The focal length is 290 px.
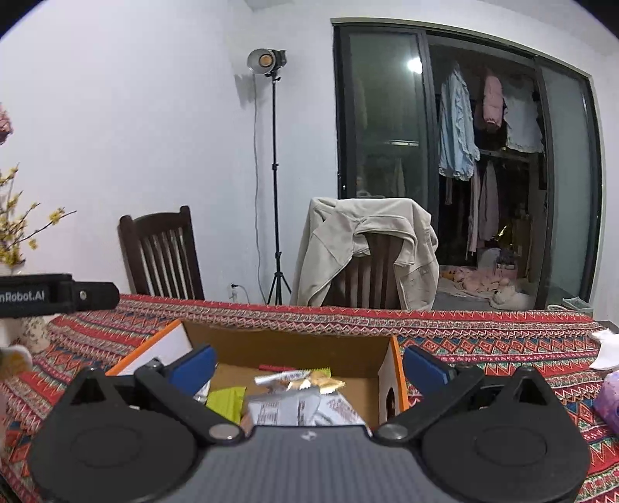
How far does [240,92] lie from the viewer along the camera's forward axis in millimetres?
1520

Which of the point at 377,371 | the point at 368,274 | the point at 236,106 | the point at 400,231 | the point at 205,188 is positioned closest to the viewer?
the point at 377,371

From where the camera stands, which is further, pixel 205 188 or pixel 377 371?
pixel 205 188

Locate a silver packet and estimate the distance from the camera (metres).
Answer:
(294, 410), 0.202 metres

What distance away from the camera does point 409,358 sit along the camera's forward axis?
120 mm

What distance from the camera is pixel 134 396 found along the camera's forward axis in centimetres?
7.5

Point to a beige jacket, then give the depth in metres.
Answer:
[364, 247], 1.116 metres

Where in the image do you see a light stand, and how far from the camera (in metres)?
[276,173], 1.702 metres

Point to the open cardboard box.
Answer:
(294, 348)

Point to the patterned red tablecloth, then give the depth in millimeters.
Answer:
[484, 341], 458 millimeters

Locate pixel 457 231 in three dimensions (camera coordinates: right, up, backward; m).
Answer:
(1.631, 0.534, -2.879)

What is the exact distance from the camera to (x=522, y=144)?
201.6 centimetres

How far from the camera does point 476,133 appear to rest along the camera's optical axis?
2194 mm

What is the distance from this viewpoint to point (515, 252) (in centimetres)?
306.2

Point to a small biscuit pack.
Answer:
(325, 381)

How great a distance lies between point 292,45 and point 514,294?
2.79m

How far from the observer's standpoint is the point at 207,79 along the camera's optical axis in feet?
3.82

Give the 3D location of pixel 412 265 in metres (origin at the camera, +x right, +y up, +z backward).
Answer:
(0.395, 0.054, -1.070)

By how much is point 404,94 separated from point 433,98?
0.21 metres

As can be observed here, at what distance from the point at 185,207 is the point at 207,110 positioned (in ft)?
1.83

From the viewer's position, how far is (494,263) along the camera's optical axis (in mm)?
3140

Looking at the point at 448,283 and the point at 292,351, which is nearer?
the point at 292,351

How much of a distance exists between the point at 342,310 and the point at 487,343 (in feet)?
1.02
